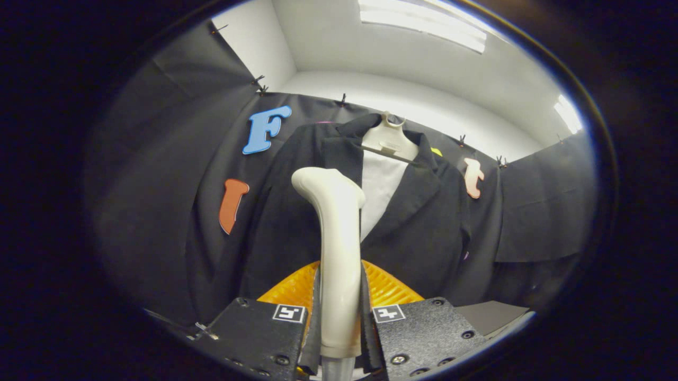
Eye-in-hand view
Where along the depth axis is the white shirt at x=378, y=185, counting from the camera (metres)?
The camera is 0.265 m from the white shirt at x=378, y=185.
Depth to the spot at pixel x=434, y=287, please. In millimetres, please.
200 mm from the camera.
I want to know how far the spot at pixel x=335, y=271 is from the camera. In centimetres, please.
The depth is 10.4 cm.
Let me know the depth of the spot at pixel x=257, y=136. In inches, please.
Its depth is about 28.3 in.
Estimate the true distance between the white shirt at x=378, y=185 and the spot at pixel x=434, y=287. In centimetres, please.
Approximately 21.4 cm.
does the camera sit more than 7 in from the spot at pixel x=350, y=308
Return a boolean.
false
